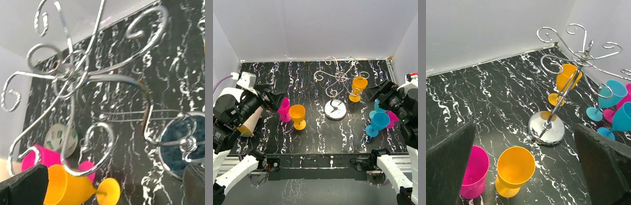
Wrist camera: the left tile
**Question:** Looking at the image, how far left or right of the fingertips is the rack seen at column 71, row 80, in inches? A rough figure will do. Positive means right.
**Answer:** -2

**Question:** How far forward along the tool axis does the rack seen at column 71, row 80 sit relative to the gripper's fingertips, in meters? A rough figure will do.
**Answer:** 0.14

